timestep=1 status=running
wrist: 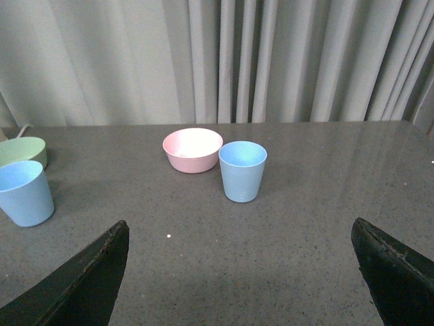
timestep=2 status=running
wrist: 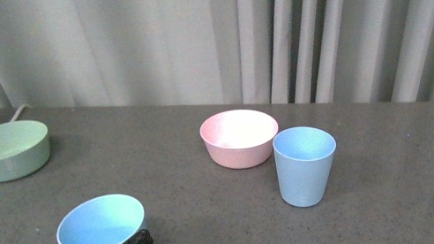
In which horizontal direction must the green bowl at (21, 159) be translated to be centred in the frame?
Right
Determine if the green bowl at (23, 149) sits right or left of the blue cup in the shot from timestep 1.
Left
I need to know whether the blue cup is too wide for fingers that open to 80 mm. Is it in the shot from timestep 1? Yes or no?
No
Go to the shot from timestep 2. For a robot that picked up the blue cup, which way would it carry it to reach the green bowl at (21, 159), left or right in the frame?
Left
